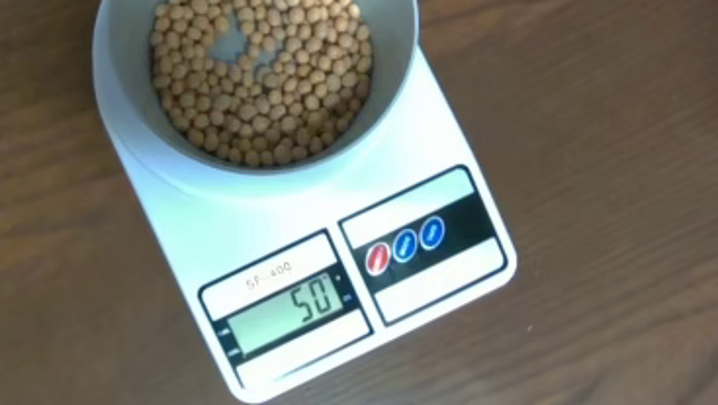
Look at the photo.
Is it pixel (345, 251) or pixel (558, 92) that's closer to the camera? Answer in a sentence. Between pixel (345, 251) and pixel (558, 92), the one more in the foreground is pixel (345, 251).
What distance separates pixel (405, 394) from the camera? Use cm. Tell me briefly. Pixel (405, 394) is at a depth of 31.3 centimetres.
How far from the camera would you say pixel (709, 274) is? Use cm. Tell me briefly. Judging by eye, pixel (709, 274) is 34.7 centimetres from the camera.
